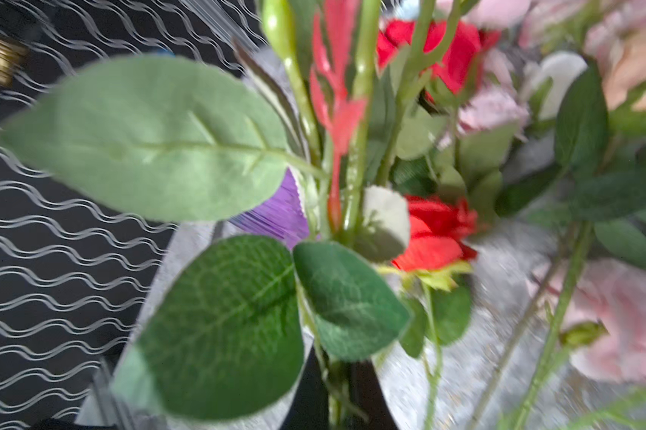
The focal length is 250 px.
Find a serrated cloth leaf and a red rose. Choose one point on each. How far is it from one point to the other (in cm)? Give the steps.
Serrated cloth leaf: at (356, 328), depth ≈ 6.2 cm
Red rose: at (442, 225), depth ≈ 17.6 cm
Gap in the image plane ≈ 6.9 cm
Depth gap = 17.6 - 6.2 = 11.4 cm
Distance = √(gap in the image plane² + depth gap²) = √(6.9² + 11.4²) = 13.3 cm
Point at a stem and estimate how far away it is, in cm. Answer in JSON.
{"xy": [532, 392], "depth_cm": 18.1}
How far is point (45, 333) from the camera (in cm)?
45.5
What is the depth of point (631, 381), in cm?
15.5
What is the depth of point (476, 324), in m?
0.211
